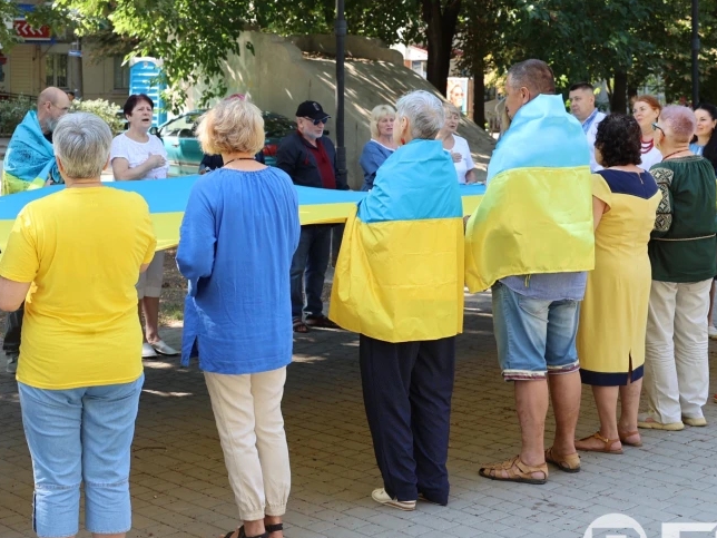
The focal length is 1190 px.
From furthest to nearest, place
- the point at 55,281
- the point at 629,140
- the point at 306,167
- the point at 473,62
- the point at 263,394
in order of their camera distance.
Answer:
the point at 473,62, the point at 306,167, the point at 629,140, the point at 263,394, the point at 55,281

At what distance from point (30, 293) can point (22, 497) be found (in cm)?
190

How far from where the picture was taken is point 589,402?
25.9ft

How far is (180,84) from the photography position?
65.0 feet

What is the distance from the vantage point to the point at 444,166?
550 cm

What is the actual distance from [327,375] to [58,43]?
3185 cm

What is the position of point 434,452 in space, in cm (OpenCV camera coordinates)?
(36, 87, 573)

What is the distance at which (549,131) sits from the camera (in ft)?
19.1

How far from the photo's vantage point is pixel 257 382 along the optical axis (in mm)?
4897

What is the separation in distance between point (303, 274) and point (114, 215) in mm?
6147

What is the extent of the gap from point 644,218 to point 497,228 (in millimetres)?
1074

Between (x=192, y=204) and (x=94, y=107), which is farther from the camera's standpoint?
(x=94, y=107)

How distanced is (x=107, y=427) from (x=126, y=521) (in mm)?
368

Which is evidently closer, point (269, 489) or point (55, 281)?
point (55, 281)

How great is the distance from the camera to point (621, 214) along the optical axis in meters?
6.38

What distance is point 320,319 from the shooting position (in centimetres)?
1026

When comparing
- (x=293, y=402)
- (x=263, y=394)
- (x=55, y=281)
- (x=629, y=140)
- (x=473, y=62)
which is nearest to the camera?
(x=55, y=281)

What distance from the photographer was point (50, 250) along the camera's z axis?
4057mm

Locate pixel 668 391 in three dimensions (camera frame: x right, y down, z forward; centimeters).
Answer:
(181, 71, 722)

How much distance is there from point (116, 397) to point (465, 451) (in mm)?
2867

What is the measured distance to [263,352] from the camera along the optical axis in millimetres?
4827

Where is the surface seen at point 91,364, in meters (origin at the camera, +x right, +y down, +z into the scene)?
(-0.95, 0.34, 4.18)

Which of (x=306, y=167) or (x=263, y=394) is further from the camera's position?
(x=306, y=167)
